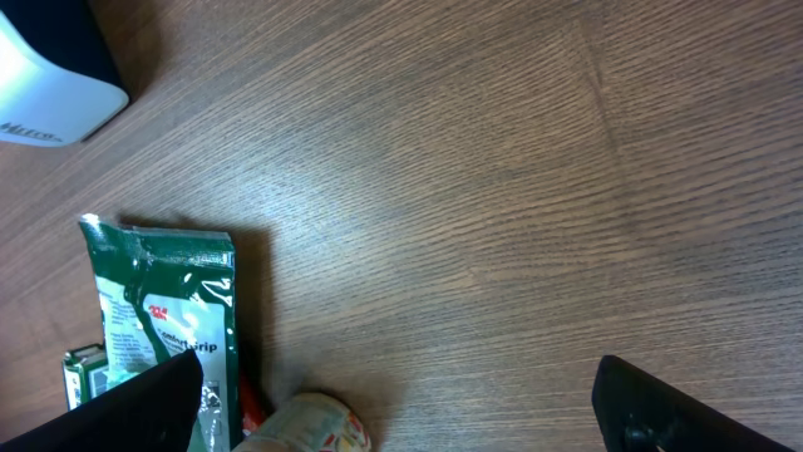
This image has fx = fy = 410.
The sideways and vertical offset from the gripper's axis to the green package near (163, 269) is 0.144 meters left and 0.056 meters down.
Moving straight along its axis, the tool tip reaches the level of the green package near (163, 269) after 0.141 meters.
